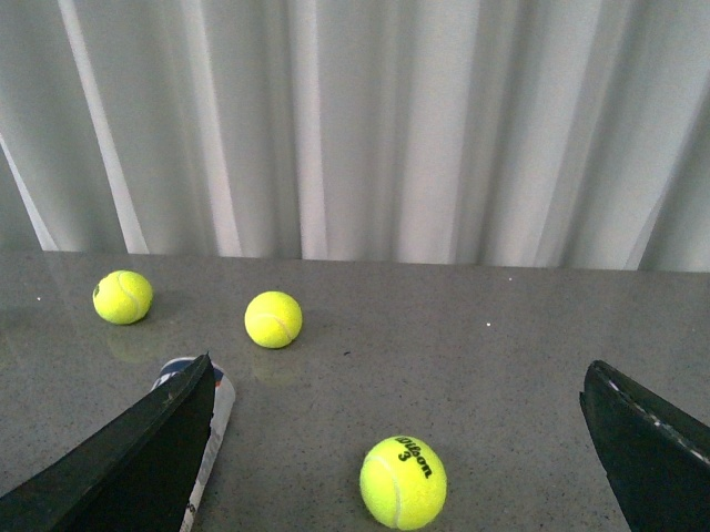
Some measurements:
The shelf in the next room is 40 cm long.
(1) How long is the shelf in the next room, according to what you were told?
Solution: 40 cm
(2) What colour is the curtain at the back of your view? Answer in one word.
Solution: Grey
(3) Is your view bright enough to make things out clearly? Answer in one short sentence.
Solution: Yes, the scene is evenly lit and easy to make out.
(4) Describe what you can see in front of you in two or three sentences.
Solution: Three tennis balls rest on a dark, speckled surface, with a pale curtain hanging behind them. A light-coloured cylindrical object lies on the left, partly hidden by one of my dark gripper fingers. My other finger shows at the right edge.
(5) which is nearer, the tennis ball @ (x=402, y=482) or the can @ (x=224, y=401)
Solution: The closer one is the tennis ball.
